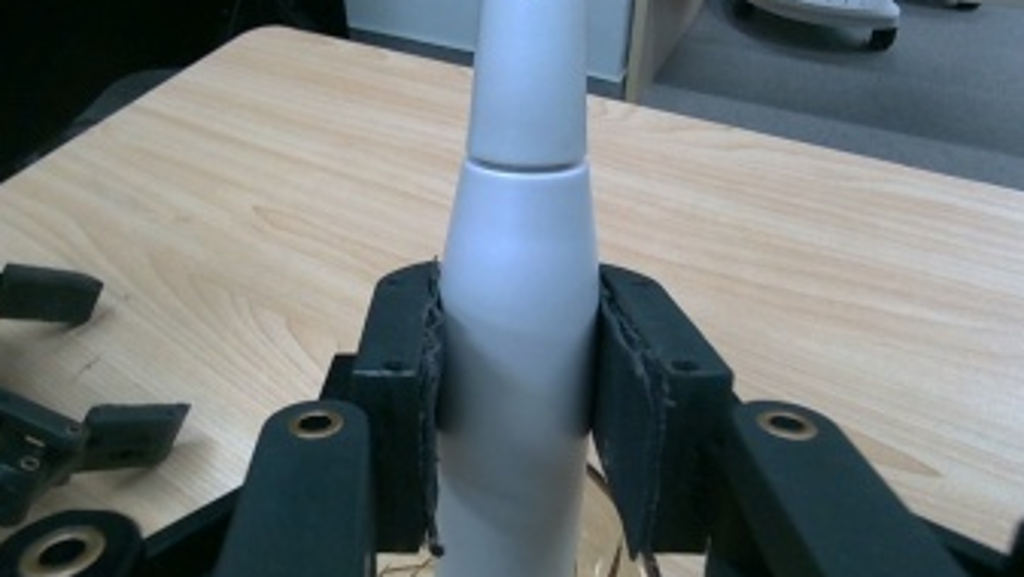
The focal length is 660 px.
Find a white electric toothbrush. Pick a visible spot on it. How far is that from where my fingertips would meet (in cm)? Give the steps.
Where the fingertips would meet: pixel (509, 326), depth ≈ 11.2 cm
White electric toothbrush: pixel (518, 268), depth ≈ 8.7 cm
Ahead = object depth - fingertip depth = 8.7 - 11.2 = -2.5 cm
Right of the fingertips ≈ -0.1 cm
Down from the fingertips ≈ -0.9 cm
Straight-line distance = √(ahead² + right² + down²) = √((-2.5)² + (-0.1)² + (-0.9)²) = 2.7 cm
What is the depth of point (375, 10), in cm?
158.5
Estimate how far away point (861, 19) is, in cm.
145.2
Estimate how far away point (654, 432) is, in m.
0.076
